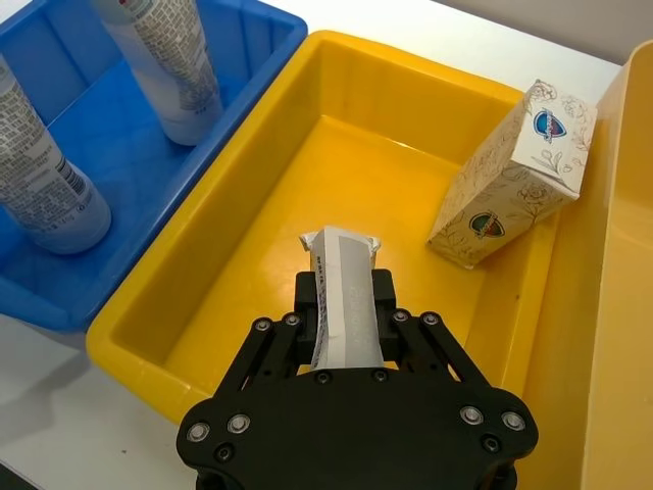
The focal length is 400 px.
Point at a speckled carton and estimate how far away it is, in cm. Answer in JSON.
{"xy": [509, 174], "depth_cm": 18.1}
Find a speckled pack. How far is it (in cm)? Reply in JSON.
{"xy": [341, 259], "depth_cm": 14.5}
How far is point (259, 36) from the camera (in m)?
0.275
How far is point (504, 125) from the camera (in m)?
0.210
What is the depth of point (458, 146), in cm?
28.1
